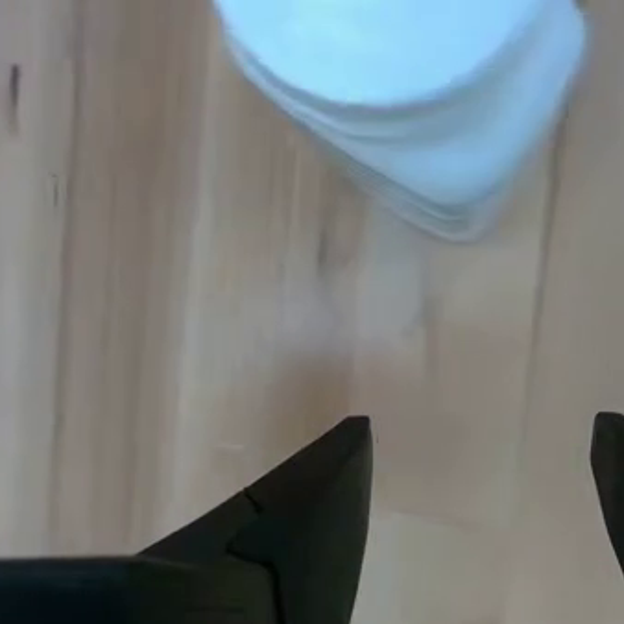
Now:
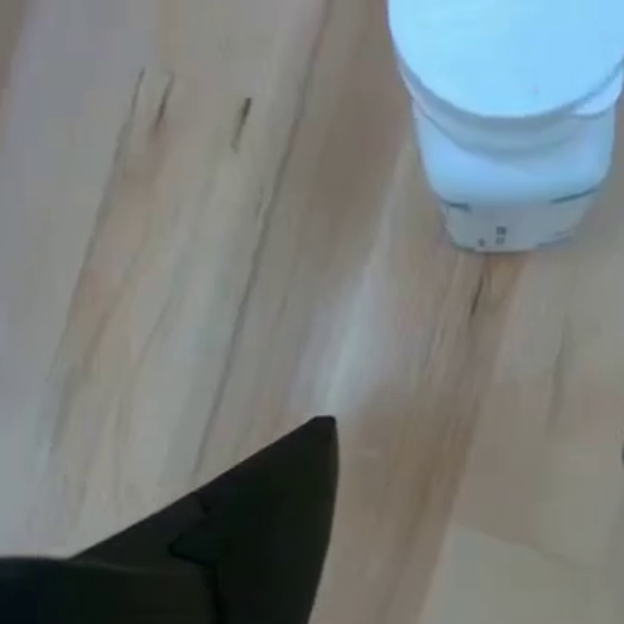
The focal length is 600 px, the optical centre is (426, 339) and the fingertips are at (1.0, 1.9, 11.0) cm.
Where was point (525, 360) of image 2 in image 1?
[389, 315]
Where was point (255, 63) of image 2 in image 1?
[15, 25]
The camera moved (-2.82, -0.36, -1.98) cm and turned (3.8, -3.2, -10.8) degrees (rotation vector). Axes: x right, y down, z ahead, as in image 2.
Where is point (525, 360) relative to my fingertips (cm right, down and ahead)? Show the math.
In image 1: (389, 315)
Lens distortion: small
Corrected for the turn = (389, 315) rotated by (-3.8, 3.2, 10.8) degrees = (424, 351)
Parallax in x = 424 - 525 = -101 px
Pixels from centre = 424 - 426 = -2 px
Depth = (focal length * move right - pixels from centre * move ahead) / parallax = (600 * (-2.82) - (-2) * (-1.98)) / (-101) = (-1692 - 3.96) / (-101) = -1695.96 / (-101) = 16.8 cm
Right of the camera = (x - centre x) * depth / focal length = (525 - 426) * 16.8 / 600 = 2.8 cm
Down from the camera = (y - centre y) * depth / focal length = (360 - 339) * 16.8 / 600 = 0.6 cm
Offset = (right, down, depth) - fingertips = (2.8, 0.6, 16.8) - (1.0, 1.9, 11.0) = (1.8, -1.3, 5.8) cm
Would the fingertips close on that exact spot? no
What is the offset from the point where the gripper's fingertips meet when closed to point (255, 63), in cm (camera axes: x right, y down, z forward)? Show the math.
In image 1: (15, 25)
Lens distortion: small
Corrected for the turn = (15, 25) rotated by (-3.8, 3.2, 10.8) degrees = (132, 20)
Parallax in x = 132 - 255 = -123 px
Pixels from centre = 132 - 426 = -294 px
Depth = (focal length * move right - pixels from centre * move ahead) / parallax = (600 * (-2.82) - (-294) * (-1.98)) / (-123) = (-1692 - 582.12) / (-123) = -2274.12 / (-123) = 18.5 cm
Right of the camera = (x - centre x) * depth / focal length = (255 - 426) * 18.5 / 600 = -5.3 cm
Down from the camera = (y - centre y) * depth / focal length = (63 - 339) * 18.5 / 600 = -8.5 cm
Offset = (right, down, depth) - fingertips = (-5.3, -8.5, 18.5) - (1.0, 1.9, 11.0) = (-6.3, -10.4, 7.5) cm
Would the fingertips close on that exact spot? no
